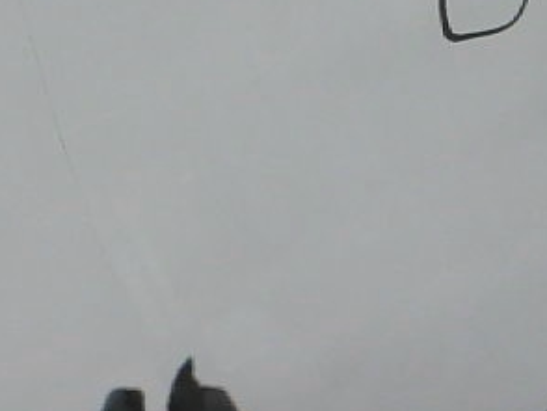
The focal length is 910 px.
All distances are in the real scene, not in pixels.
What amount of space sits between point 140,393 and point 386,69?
0.299 metres

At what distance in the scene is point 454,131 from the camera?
1.408ft

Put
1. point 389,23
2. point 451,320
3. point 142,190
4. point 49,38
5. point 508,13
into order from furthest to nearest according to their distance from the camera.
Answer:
point 451,320
point 508,13
point 389,23
point 142,190
point 49,38

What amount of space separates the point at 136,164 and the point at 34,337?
80mm

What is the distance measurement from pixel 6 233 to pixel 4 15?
80mm

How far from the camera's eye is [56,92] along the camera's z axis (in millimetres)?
333

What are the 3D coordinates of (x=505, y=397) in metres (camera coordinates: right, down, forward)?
(0.120, 0.101, 0.492)

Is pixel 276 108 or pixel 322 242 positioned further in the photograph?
pixel 322 242

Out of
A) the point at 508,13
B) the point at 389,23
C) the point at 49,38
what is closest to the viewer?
the point at 49,38

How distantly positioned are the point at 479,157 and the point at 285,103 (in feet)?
0.355

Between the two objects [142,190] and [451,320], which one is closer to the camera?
[142,190]

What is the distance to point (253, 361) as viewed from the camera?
0.408m

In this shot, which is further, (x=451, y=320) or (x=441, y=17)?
(x=451, y=320)

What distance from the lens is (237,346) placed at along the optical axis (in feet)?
1.319

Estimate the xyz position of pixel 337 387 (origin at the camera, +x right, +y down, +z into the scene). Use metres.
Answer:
(0.030, 0.086, 0.435)

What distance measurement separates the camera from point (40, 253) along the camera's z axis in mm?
346

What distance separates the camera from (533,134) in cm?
45.2

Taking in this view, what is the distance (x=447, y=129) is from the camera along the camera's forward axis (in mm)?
426

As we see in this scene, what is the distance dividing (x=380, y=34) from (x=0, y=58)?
16.2cm

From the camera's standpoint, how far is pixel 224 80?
1.202 feet

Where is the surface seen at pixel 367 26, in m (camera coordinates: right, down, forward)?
(0.039, -0.074, 0.392)

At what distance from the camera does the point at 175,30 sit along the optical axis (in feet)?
1.150
